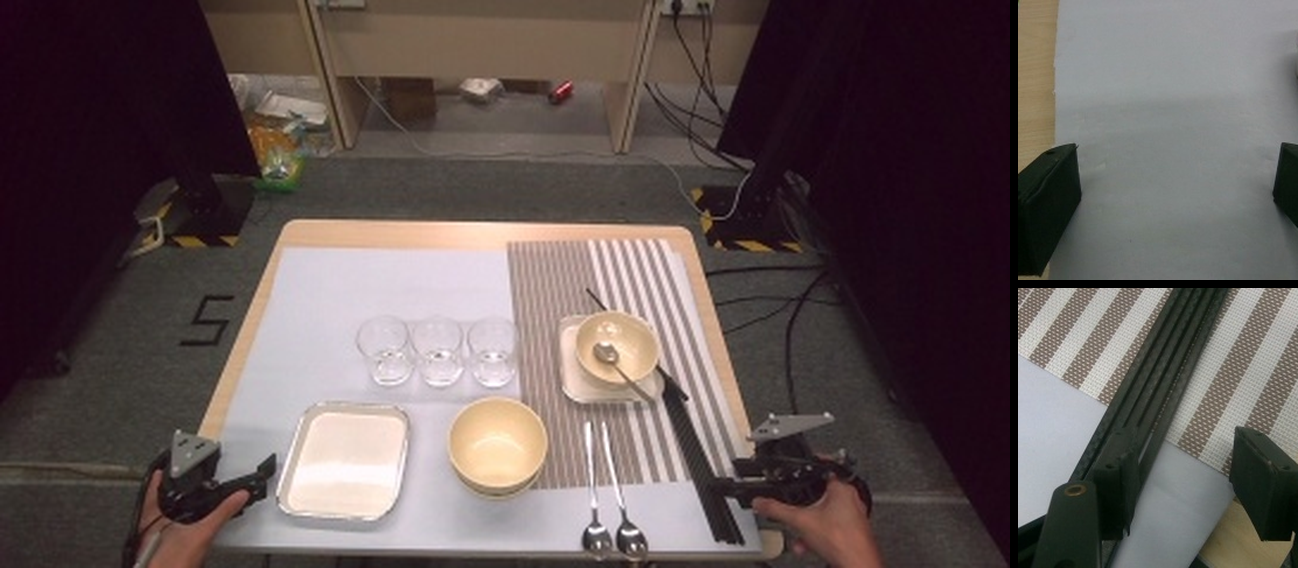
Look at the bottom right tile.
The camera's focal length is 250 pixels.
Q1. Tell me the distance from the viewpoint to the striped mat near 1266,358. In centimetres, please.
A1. 12.4 centimetres

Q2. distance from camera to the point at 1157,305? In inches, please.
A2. 5.3 inches

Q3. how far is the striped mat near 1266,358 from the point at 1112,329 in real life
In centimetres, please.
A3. 8.0 centimetres

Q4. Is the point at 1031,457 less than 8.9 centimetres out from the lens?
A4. no

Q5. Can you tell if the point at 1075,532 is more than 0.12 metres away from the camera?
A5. no

